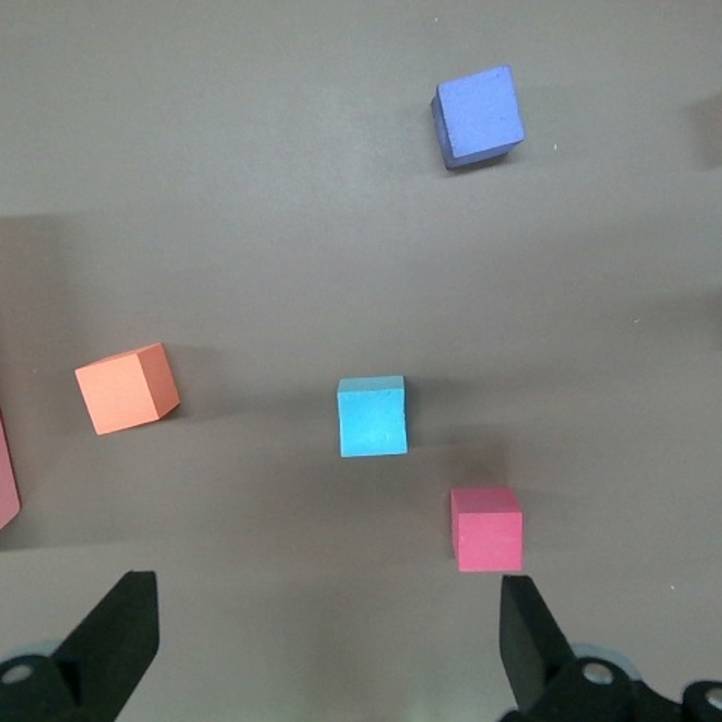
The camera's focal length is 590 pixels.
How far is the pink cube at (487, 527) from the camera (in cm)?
55.4
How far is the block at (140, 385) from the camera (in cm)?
51.8
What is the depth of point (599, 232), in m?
0.537
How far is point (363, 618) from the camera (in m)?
0.618
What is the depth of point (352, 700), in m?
0.637
